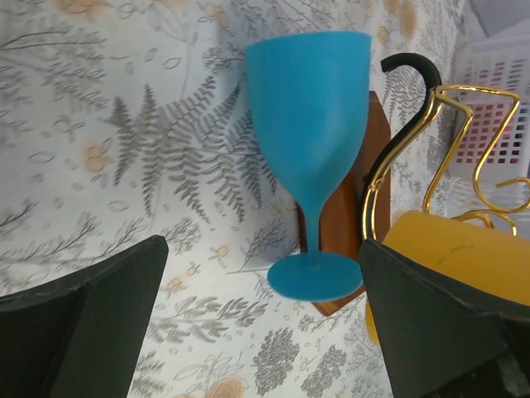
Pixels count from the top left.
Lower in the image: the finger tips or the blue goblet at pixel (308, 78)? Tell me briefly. In the image, the finger tips appear lower than the blue goblet at pixel (308, 78).
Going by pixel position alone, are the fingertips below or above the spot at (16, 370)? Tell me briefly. The fingertips appear above the spot at (16, 370) in the image.
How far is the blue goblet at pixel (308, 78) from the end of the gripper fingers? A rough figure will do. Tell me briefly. Measured at the fingertips, my distance to the blue goblet at pixel (308, 78) is 0.09 metres.
